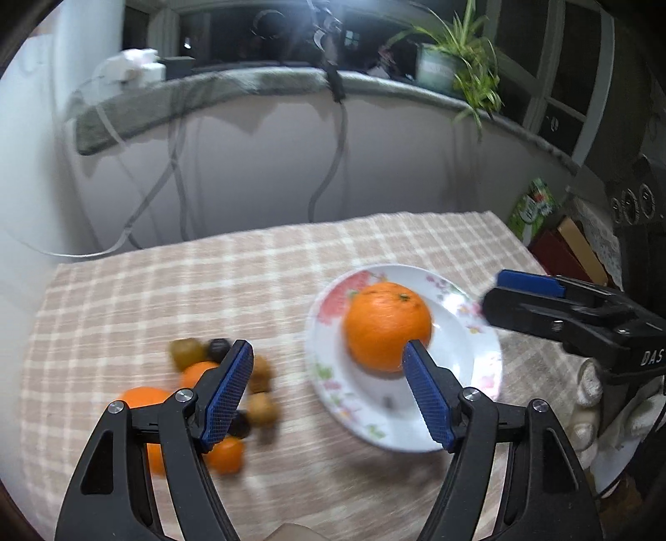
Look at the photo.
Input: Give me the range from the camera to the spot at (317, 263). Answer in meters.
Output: about 0.289m
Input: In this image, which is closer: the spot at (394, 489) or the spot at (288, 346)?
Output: the spot at (394, 489)
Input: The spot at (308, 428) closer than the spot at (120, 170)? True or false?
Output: true
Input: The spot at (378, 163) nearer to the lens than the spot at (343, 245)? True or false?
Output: false
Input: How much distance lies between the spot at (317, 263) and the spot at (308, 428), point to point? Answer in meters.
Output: about 0.176m
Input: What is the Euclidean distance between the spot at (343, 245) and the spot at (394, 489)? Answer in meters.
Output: about 0.268m
